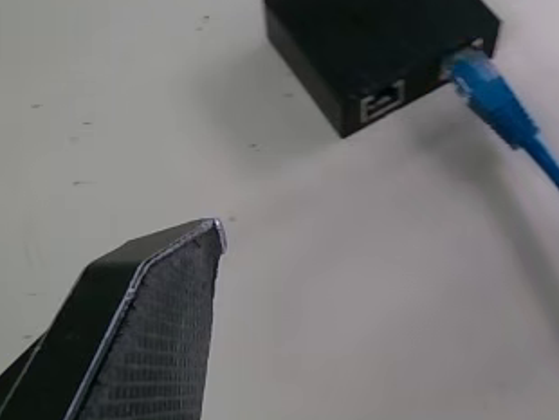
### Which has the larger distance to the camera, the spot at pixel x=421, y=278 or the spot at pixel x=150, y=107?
The spot at pixel x=150, y=107.

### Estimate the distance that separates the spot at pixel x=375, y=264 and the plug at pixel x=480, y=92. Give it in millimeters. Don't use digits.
Fifty-five millimetres.

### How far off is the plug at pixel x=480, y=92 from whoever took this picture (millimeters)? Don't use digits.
One hundred ninety millimetres.

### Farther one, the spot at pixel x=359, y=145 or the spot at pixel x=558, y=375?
The spot at pixel x=359, y=145.

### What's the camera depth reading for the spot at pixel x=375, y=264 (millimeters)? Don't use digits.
One hundred eighty-five millimetres.

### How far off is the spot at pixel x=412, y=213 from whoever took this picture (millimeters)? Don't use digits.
One hundred ninety-two millimetres.

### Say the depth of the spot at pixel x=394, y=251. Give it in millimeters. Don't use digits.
One hundred eighty-seven millimetres.

